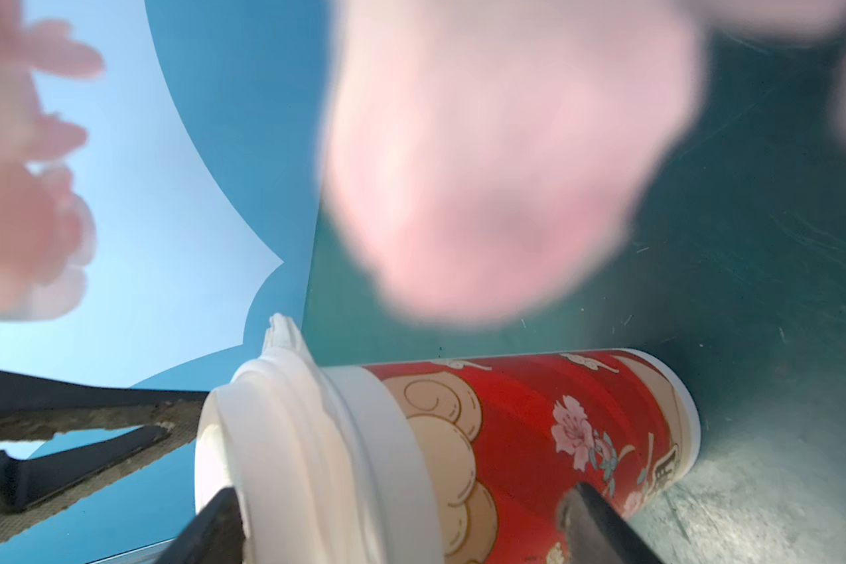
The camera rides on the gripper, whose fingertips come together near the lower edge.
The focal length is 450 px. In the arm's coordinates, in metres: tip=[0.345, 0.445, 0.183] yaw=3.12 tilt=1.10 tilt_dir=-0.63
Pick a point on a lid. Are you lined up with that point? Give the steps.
Lid: at (300, 511)
Spot straight below the gripper: (393, 529)
Offset right in the picture: about -0.004 m
Offset up in the picture: about 0.006 m
Picture right, in the arm's axes = (cos(yaw), sin(yaw)) = (cos(3.12), sin(3.12)) = (-1.000, 0.022)
Picture up, in the arm's axes = (-sin(yaw), cos(yaw)) = (-0.022, -1.000)
Move = offset right * picture right + offset up * picture up = -0.004 * (-1.000, 0.022) + 0.006 * (-0.022, -1.000) = (0.004, -0.006) m
Target = tip + move = (0.345, 0.445) + (0.004, -0.006) = (0.349, 0.439) m
Distance to move = sqrt(0.004^2 + (-0.006)^2) = 0.007 m
Lined up (within 0.02 m)? 0.007 < 0.02, so yes
